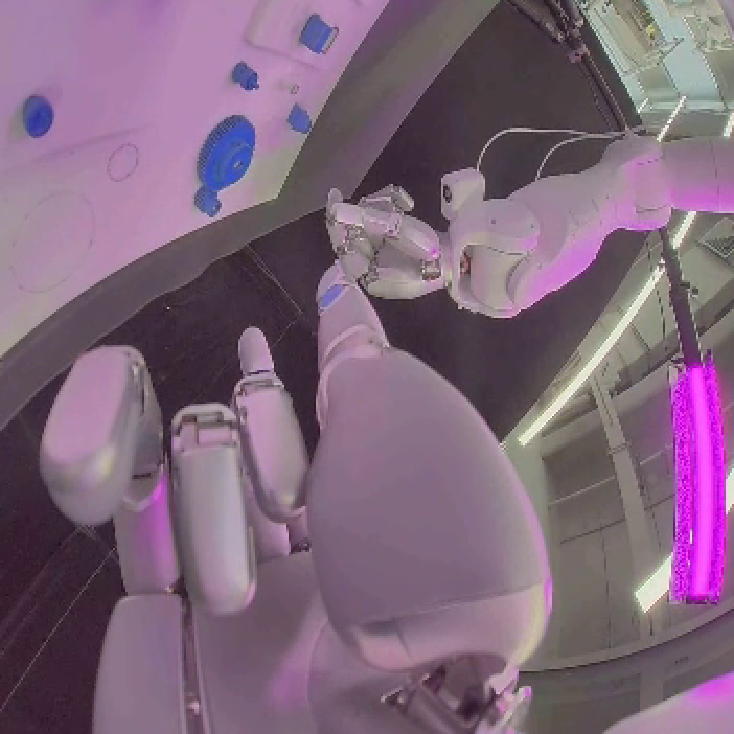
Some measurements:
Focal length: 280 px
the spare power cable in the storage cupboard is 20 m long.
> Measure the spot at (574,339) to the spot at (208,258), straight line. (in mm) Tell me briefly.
Best guess: 1380 millimetres.
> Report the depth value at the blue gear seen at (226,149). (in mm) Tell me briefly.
Maybe 192 millimetres.
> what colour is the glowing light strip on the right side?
it's a bright magenta pink.
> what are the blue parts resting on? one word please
table
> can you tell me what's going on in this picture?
a wrist camera view shows a robot hand in the foreground, another robot arm and hand behind it, and some small plastic parts on a work surface to the side.
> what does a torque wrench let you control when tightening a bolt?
how much turning force is applied
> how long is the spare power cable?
it's 20 m long.
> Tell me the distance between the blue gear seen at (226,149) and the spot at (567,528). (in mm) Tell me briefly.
roughly 3221 millimetres
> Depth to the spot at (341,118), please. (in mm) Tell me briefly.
Approximately 361 millimetres.
